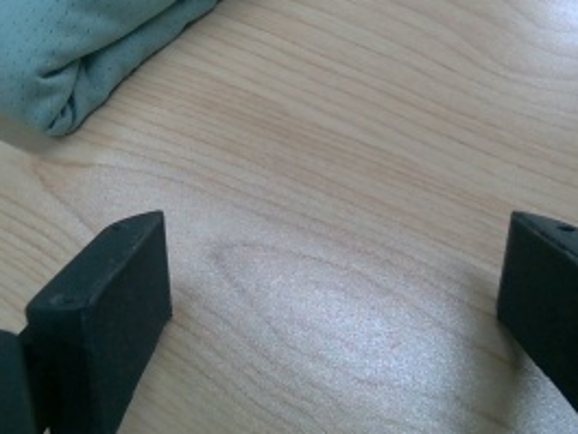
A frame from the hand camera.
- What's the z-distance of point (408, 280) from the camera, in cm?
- Approximately 10.9cm
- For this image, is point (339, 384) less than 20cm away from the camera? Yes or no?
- Yes
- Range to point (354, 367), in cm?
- Approximately 9.9cm
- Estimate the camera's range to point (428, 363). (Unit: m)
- Approximately 0.099m
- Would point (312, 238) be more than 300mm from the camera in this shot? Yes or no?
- No
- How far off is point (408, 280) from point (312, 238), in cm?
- Approximately 2.4cm
